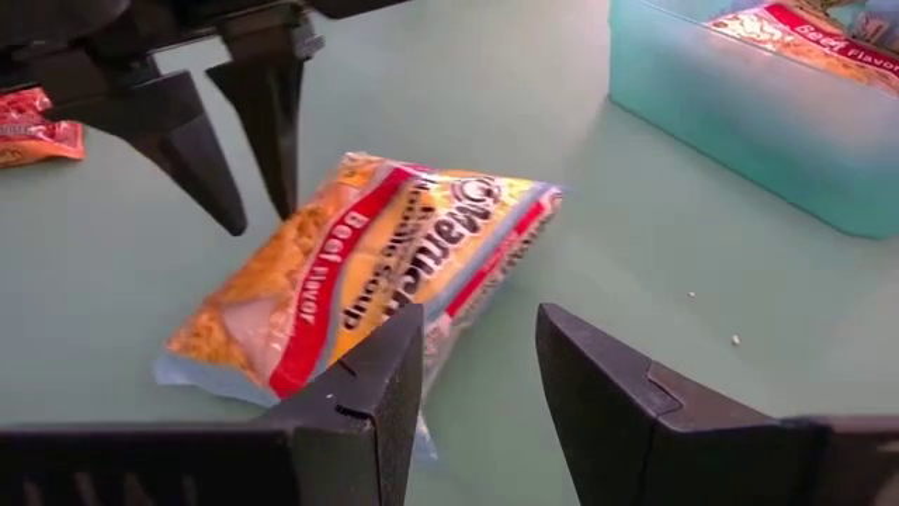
Follow the gripper's pointing line: does it get within 11 millimeters of the multicoloured Maruchan noodle packet at x=410, y=232? Write 1 for yes and 0 for no.
0

Along the approach axis only, how far from the fingertips to the multicoloured Maruchan noodle packet at x=410, y=232?
76 millimeters

Shift needed to aim at the teal bin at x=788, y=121, excluding any forward motion?
right: 146 millimeters; up: 39 millimeters

What's the approach-axis offset to the teal bin from the fingertips?
122 millimeters

